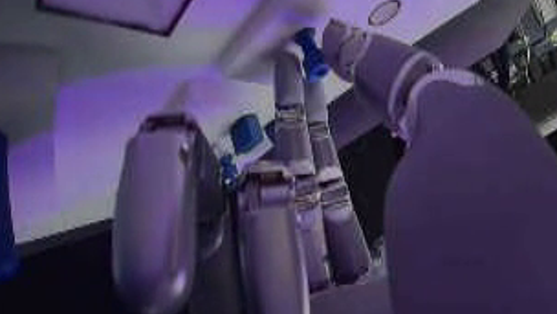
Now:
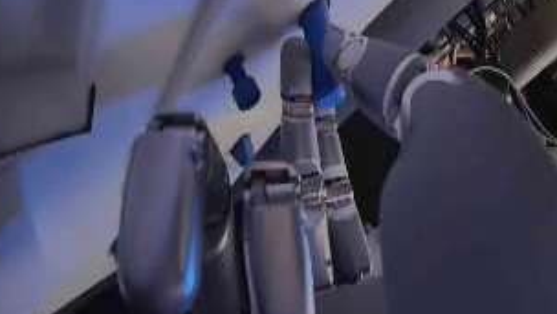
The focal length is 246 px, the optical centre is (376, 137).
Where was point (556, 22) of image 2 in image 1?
out of view
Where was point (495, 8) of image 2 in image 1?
[518, 60]
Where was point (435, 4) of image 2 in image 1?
[470, 41]
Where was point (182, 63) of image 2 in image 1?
[264, 13]
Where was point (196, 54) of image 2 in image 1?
[282, 8]
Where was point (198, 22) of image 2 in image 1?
out of view
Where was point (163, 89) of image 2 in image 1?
[237, 32]
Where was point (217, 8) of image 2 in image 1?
out of view
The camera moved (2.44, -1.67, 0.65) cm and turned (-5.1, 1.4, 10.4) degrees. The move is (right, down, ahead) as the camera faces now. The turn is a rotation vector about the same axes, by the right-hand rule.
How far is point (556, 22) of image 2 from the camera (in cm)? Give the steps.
Same point in image 1: out of view, so can't triangulate
Estimated depth ≈ 113.0 cm
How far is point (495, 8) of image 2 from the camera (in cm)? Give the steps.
Same point in image 1: (518, 60)
Lens distortion: too large to triangulate
Estimated depth ≈ 126.2 cm
